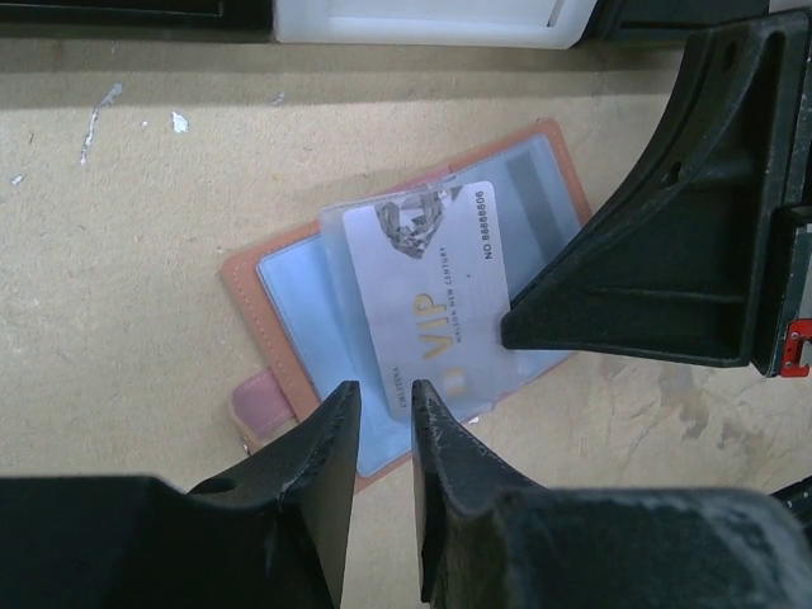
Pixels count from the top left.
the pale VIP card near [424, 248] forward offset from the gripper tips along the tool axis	5.6 centimeters
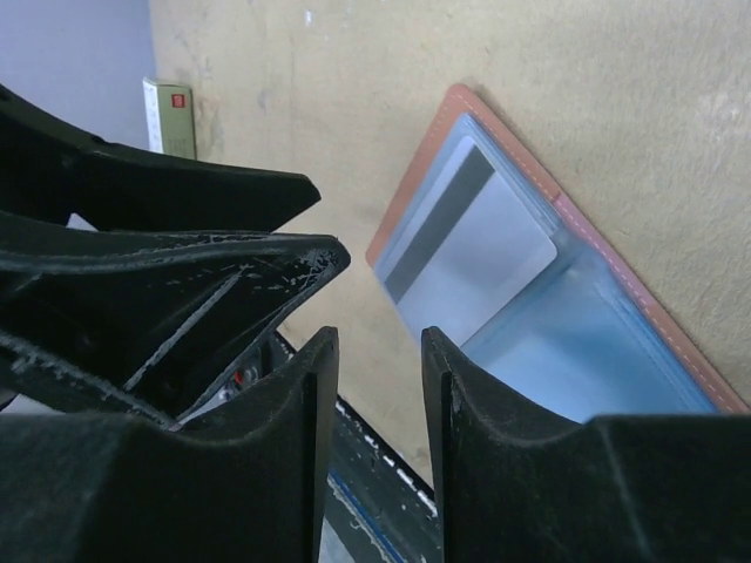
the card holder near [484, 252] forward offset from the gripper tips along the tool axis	3.3 centimeters
